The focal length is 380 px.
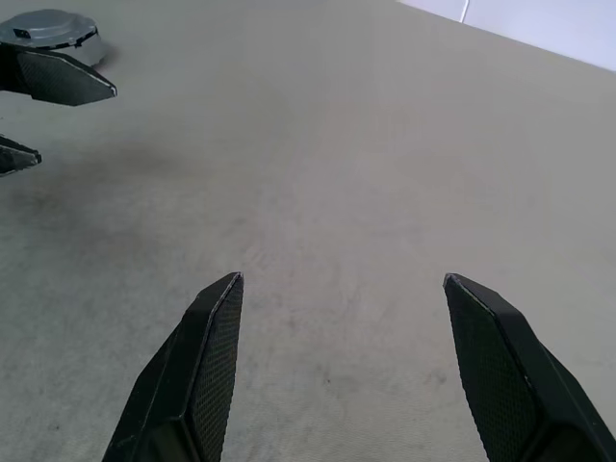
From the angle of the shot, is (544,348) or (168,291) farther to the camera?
(168,291)

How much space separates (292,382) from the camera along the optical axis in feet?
0.559

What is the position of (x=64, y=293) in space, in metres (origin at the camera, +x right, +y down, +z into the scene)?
(-0.125, 0.033, 0.198)

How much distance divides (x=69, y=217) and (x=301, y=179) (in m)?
0.152

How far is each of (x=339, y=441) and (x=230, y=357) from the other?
0.311ft

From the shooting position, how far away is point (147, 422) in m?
0.061

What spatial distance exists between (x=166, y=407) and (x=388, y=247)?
0.183 m

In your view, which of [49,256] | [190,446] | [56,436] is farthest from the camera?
[49,256]

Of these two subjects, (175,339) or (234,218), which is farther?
(234,218)

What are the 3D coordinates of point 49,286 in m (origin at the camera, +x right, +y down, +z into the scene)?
(-0.135, 0.030, 0.200)

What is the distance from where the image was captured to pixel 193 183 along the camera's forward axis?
0.864 ft

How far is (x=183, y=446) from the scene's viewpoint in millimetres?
64

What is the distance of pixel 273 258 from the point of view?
22.0cm

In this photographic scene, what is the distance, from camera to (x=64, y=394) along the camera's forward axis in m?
0.165

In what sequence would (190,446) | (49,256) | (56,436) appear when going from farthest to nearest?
(49,256)
(56,436)
(190,446)

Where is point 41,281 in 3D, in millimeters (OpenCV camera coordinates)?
(-140, 28, 202)

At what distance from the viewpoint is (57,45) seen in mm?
343

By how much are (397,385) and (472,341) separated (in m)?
0.097

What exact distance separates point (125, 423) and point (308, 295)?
14.4cm

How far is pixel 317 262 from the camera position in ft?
0.718

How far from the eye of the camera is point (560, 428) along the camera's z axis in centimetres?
6.0

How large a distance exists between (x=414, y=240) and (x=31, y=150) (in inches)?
8.13

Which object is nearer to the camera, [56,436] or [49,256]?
[56,436]
